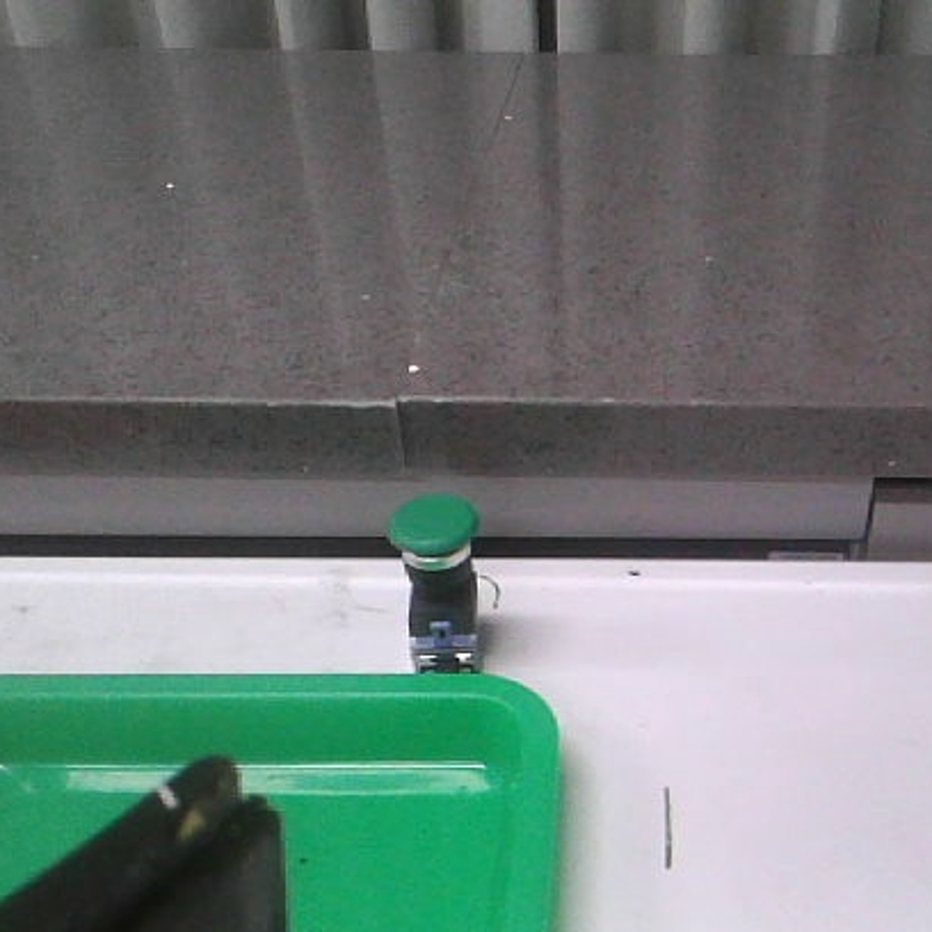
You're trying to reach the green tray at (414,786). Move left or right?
That's left.
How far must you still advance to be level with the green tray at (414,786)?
Approximately 28.4 cm.
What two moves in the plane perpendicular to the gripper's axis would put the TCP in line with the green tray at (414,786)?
Move 8.2 cm left and 18.5 cm down.
